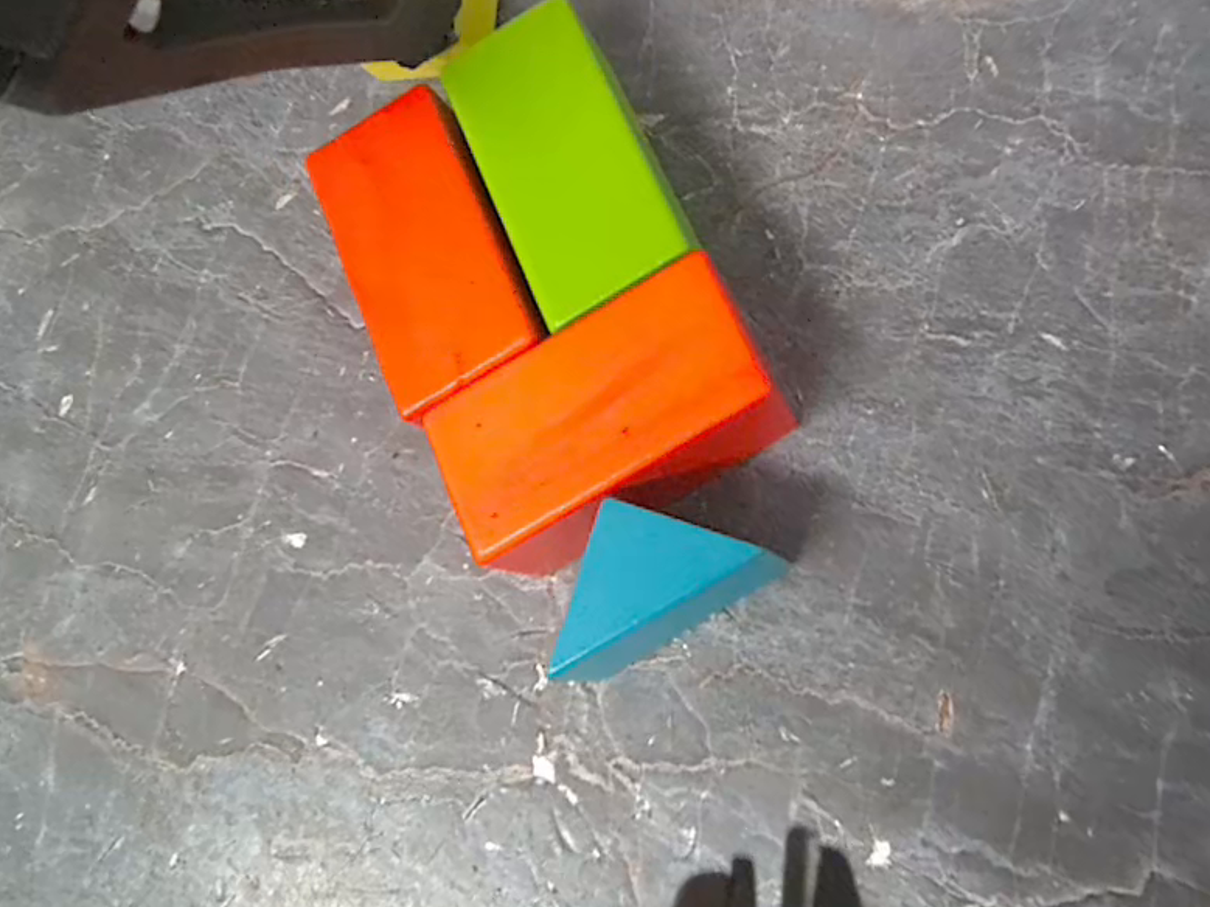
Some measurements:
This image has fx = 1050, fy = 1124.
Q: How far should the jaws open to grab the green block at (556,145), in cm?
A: Approximately 3 centimetres.
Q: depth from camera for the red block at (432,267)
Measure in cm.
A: 20 centimetres or so.
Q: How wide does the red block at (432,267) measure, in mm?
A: Around 31 millimetres across.
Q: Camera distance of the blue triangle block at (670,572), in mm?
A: Roughly 175 millimetres from the viewpoint.
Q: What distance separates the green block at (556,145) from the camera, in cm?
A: Maybe 20 centimetres.
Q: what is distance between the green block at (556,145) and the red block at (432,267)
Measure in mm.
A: My estimate is 32 millimetres.
